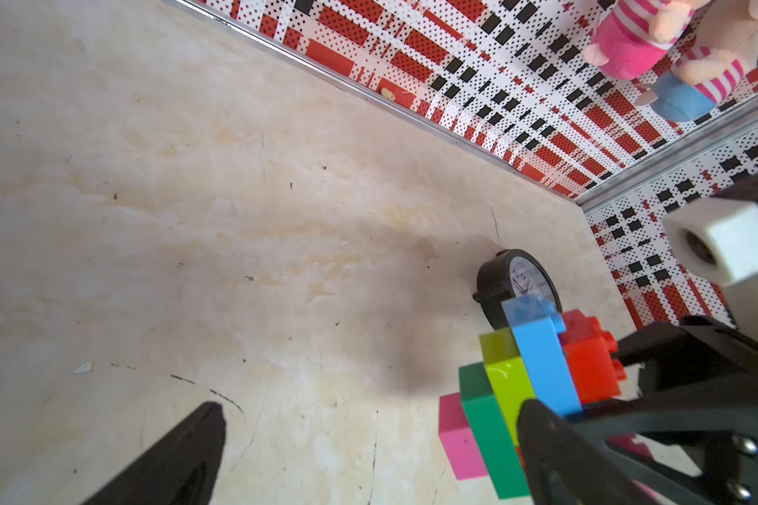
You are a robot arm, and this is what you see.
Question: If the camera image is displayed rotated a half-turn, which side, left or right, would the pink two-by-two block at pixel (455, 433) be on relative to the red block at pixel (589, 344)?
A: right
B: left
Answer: A

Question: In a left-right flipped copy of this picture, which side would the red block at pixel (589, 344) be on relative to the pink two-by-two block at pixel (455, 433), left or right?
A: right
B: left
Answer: B

